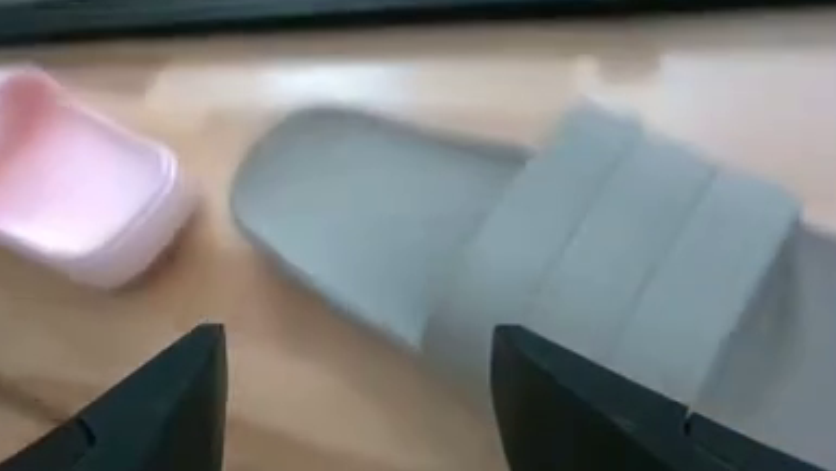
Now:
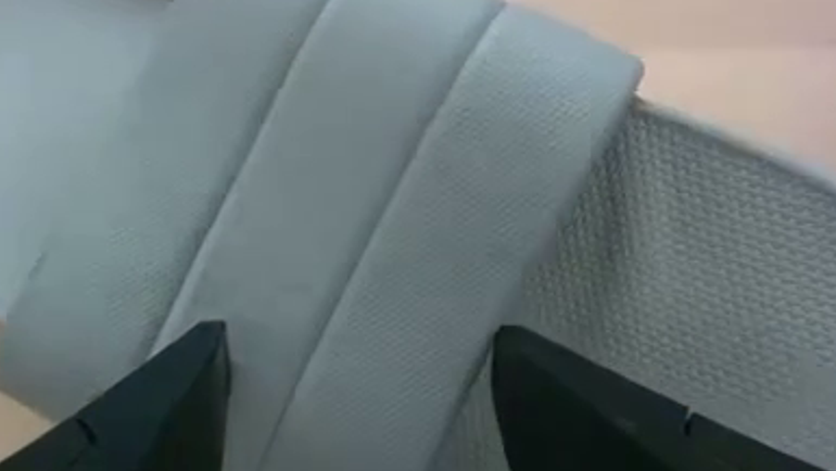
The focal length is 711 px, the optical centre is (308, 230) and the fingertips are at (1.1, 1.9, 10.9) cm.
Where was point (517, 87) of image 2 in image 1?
[731, 213]
